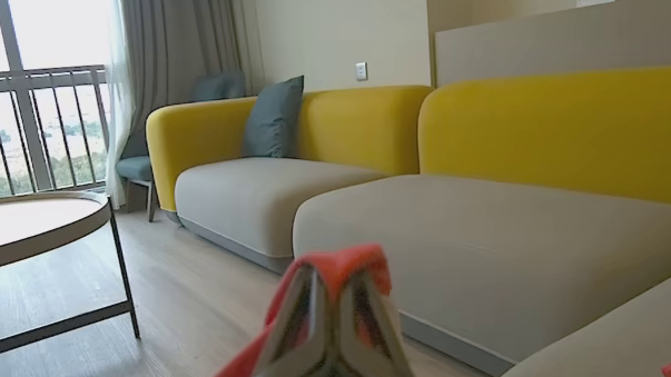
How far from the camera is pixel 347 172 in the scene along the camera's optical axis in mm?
2031

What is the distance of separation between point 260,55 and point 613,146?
8.287 ft

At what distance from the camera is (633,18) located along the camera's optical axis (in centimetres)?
156.5

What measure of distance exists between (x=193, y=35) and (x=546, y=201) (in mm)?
2753

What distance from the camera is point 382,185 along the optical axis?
1.732 meters

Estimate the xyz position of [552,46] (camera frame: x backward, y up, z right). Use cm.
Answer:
(-180.0, 47.5, 71.8)

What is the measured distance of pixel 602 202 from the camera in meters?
1.274

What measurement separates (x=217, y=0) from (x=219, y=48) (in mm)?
296

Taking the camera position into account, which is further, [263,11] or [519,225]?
[263,11]

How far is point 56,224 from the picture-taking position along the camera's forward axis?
122.7cm

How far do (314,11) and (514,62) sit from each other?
1.351 meters

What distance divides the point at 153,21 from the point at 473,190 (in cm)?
255.4

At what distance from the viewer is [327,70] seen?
2.953 m

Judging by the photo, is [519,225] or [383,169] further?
[383,169]

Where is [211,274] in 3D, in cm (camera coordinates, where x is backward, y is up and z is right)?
(-210.0, -33.2, -48.1)

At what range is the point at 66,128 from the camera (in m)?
3.361

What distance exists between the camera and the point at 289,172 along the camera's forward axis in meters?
2.142

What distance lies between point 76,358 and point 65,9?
2.474 metres

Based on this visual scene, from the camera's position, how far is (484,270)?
1119 mm

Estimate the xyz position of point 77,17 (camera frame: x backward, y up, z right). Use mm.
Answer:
(-3315, 1029, -1553)

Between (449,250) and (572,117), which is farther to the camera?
(572,117)

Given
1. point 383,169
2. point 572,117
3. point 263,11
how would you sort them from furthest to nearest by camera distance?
point 263,11 > point 383,169 > point 572,117

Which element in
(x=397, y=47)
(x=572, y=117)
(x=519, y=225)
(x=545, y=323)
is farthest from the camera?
(x=397, y=47)
